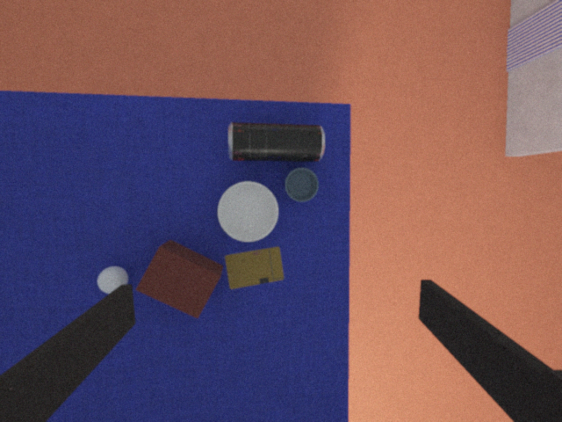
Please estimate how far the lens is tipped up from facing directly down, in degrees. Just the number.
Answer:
8
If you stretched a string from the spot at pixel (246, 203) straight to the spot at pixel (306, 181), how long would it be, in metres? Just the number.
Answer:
0.099
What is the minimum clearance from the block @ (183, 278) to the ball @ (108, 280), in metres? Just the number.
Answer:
0.025
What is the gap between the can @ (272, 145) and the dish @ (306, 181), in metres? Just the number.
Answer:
0.009
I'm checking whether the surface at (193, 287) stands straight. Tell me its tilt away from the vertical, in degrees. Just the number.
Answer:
90
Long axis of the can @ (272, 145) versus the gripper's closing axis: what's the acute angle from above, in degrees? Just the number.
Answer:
1
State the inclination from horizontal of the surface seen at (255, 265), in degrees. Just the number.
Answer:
0
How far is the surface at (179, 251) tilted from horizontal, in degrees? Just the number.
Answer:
89
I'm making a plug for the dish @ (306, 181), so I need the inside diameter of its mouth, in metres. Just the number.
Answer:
0.047
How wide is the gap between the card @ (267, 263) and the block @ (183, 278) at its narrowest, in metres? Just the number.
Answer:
0.004
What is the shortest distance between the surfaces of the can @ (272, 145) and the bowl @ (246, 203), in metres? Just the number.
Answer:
0.030
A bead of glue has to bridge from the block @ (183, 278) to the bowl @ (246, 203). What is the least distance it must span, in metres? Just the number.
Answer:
0.048
